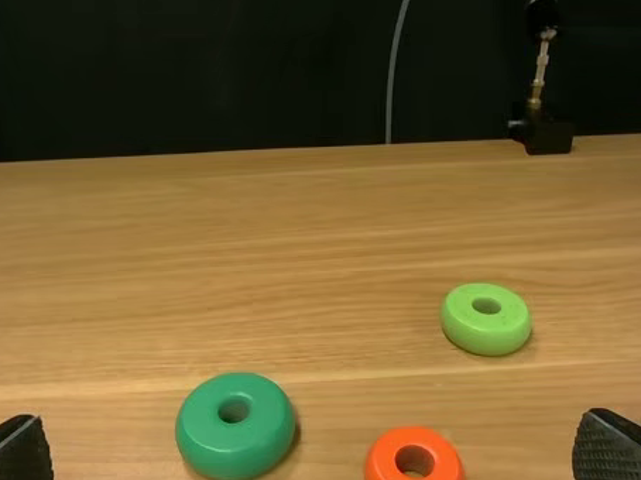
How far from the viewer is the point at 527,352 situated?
1.068ft

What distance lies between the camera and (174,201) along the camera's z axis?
506mm

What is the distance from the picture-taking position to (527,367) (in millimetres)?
315

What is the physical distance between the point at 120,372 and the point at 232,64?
0.457 metres

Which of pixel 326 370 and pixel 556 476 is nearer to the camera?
pixel 556 476

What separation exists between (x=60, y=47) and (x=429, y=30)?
1.447 feet

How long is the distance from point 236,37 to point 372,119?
19.6 cm

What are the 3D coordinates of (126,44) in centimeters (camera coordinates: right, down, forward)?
(-23.1, -23.3, 64.9)

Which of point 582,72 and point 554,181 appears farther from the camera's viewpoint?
point 582,72

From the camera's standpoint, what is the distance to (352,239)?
17.37 inches

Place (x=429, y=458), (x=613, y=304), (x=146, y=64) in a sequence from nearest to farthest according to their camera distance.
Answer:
(x=429, y=458) → (x=613, y=304) → (x=146, y=64)

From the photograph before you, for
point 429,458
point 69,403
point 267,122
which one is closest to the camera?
point 429,458

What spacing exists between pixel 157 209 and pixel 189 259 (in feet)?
0.313

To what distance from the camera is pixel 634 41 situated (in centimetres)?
71.7

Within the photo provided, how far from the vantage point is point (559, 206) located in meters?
0.483

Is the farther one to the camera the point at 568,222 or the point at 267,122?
the point at 267,122

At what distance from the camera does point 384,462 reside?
238mm

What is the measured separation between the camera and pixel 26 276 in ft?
1.325

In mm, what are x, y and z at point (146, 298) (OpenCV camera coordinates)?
(-120, 40, 377)

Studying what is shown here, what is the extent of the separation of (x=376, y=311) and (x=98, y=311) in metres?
0.185

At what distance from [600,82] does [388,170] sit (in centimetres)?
38.2

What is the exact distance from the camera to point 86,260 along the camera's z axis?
420 mm

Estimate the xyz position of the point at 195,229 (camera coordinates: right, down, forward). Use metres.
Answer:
(-0.105, -0.009, 0.460)
